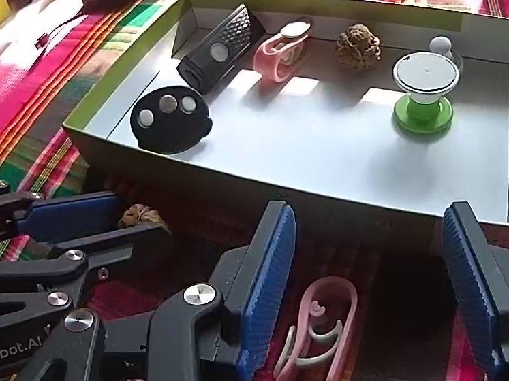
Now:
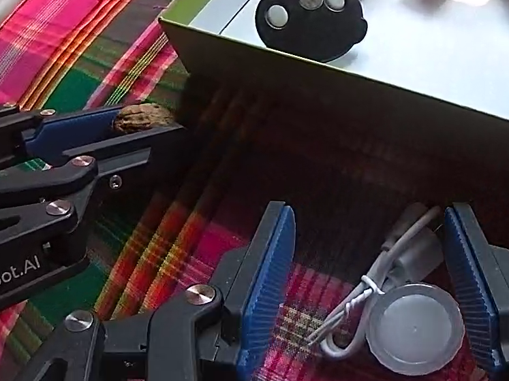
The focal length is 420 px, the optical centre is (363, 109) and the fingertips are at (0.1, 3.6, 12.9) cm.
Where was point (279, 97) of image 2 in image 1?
[147, 183]
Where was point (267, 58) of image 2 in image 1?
[137, 155]
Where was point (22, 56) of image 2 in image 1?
out of view
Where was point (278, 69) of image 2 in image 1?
[144, 163]
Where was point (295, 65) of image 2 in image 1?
[155, 160]
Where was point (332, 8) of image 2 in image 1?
[185, 111]
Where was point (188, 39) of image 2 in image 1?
[83, 141]
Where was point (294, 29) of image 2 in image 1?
[157, 129]
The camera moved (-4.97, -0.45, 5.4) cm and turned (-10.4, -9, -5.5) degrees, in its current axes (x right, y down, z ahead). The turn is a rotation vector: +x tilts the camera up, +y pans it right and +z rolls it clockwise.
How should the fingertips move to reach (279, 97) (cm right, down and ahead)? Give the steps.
Match in image 1: (147, 183)
Lens distortion: too large to triangulate
Estimated depth ≈ 16.4 cm
Right of the camera = (x - centre x) × depth / focal length = (279 - 363) × 16.4 / 420 = -3.3 cm
Down from the camera = (y - centre y) × depth / focal length = (97 - 109) × 16.4 / 420 = -0.5 cm
Offset = (right, down, depth) - fingertips = (-3.3, -0.5, 16.4) - (0.1, 3.6, 12.9) = (-3.4, -4.1, 3.5) cm
Would closing now pinch that exact spot? no
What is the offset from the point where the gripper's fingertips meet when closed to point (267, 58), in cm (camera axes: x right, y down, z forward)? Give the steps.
Match in image 1: (137, 155)
Lens distortion: too large to triangulate
Estimated depth ≈ 14.3 cm
Right of the camera = (x - centre x) × depth / focal length = (267 - 363) × 14.3 / 420 = -3.3 cm
Down from the camera = (y - centre y) × depth / focal length = (58 - 109) × 14.3 / 420 = -1.7 cm
Offset = (right, down, depth) - fingertips = (-3.3, -1.7, 14.3) - (0.1, 3.6, 12.9) = (-3.4, -5.3, 1.4) cm
Would closing now pinch that exact spot? no
